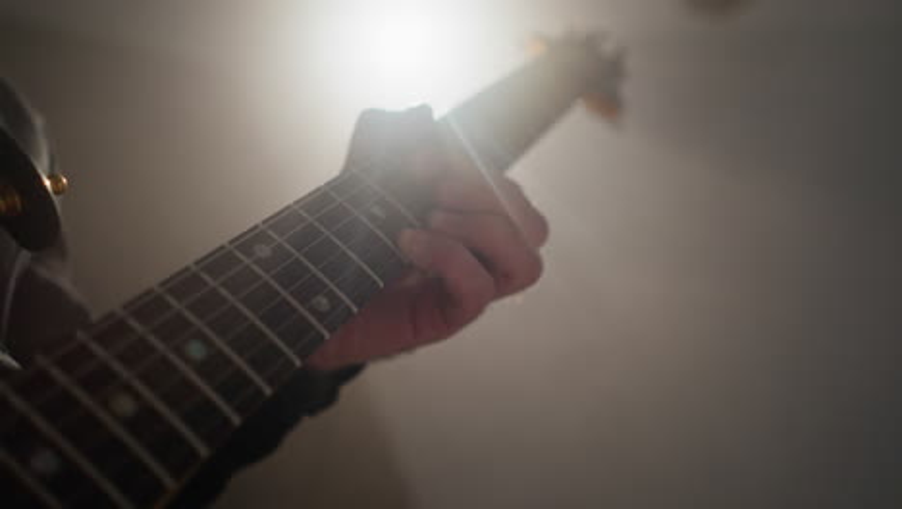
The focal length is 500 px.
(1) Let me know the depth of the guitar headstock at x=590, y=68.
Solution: ~36.0 cm.
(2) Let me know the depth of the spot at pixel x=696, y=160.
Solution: ~35.7 cm.
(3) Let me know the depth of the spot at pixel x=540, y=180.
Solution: ~34.5 cm.
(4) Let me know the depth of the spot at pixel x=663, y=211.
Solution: ~35.8 cm.
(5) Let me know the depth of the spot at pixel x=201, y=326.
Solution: ~10.8 cm.
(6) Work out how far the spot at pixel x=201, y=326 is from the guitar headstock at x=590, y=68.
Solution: ~33.1 cm.
